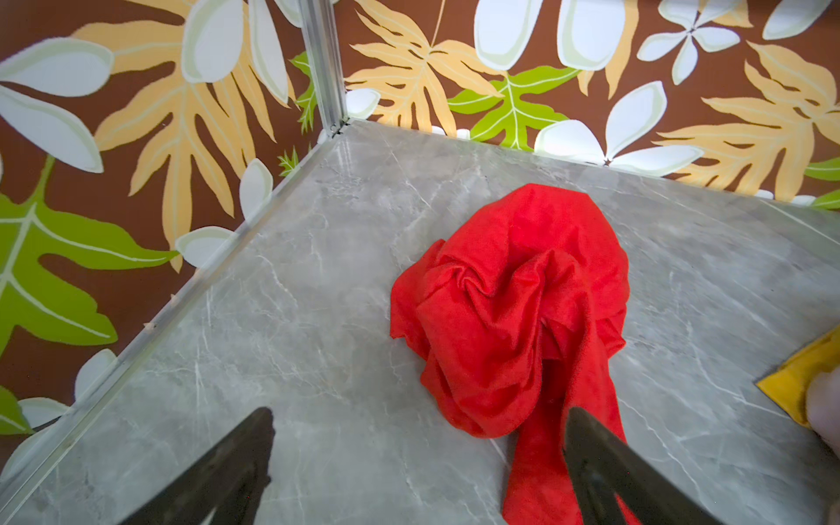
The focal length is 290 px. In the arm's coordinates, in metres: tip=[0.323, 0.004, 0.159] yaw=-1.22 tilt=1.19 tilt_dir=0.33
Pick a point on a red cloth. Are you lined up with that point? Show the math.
Red cloth: at (509, 305)
Where the gripper would land, going straight down: (408, 489)
Gap right in the picture: about 0.070 m
Gap up in the picture: about 0.092 m
Picture right, in the arm's axes = (cos(yaw), sin(yaw)) = (cos(-1.22), sin(-1.22)) = (0.344, -0.939)
Picture up, in the arm's axes = (-sin(yaw), cos(yaw)) = (0.939, 0.344)
Move = gap right * picture right + gap up * picture up = 0.070 * (0.344, -0.939) + 0.092 * (0.939, 0.344) = (0.110, -0.034) m
Goal = tip + move = (0.323, 0.004) + (0.110, -0.034) = (0.433, -0.030) m
Length of the move = sqrt(0.110^2 + (-0.034)^2) = 0.115 m
Lined up (within 0.02 m)? 0.115 >= 0.02, so no
